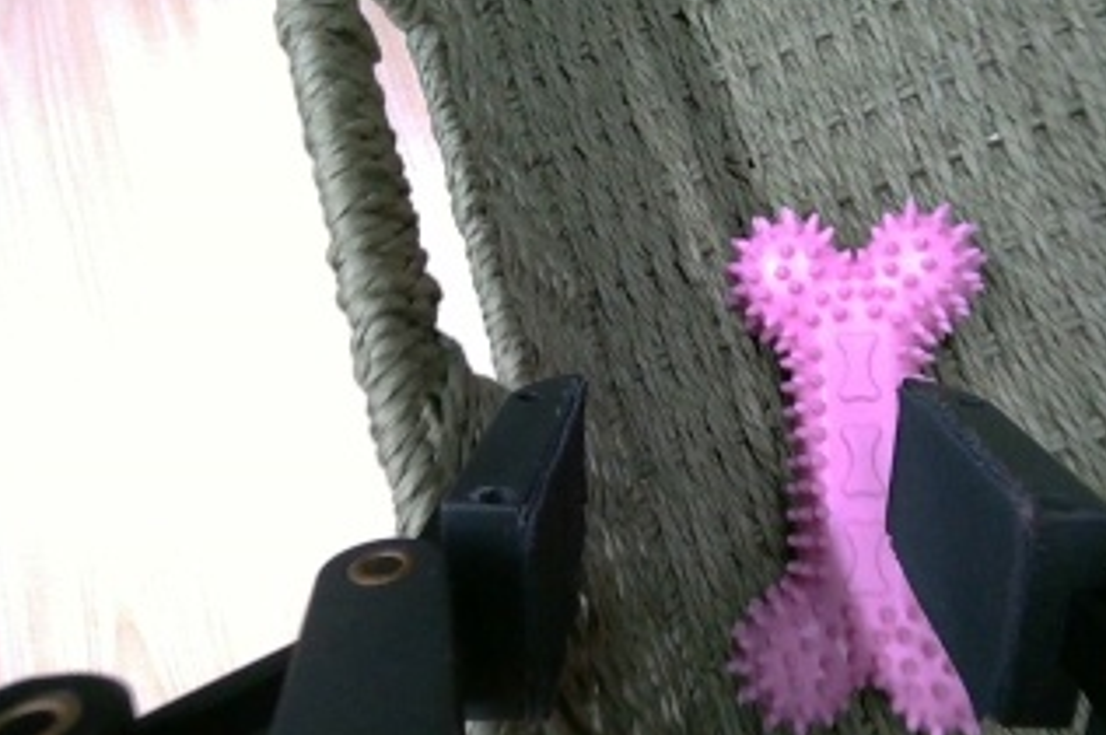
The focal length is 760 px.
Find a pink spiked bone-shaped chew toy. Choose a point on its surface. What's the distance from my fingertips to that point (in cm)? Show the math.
Where the fingertips would meet: at (724, 422), depth ~ 11.2 cm
Pink spiked bone-shaped chew toy: at (852, 313), depth ~ 17.2 cm
Ahead = object depth - fingertip depth = 17.2 - 11.2 = 6.0 cm
Right of the fingertips ~ 3.4 cm
Down from the fingertips ~ -2.1 cm
Straight-line distance = sqrt(ahead**2 + right**2 + down**2) = sqrt(6.0**2 + 3.4**2 + (-2.1)**2) = 7.2 cm
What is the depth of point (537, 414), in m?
0.09
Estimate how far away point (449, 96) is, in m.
0.15
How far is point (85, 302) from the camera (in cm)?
26.0
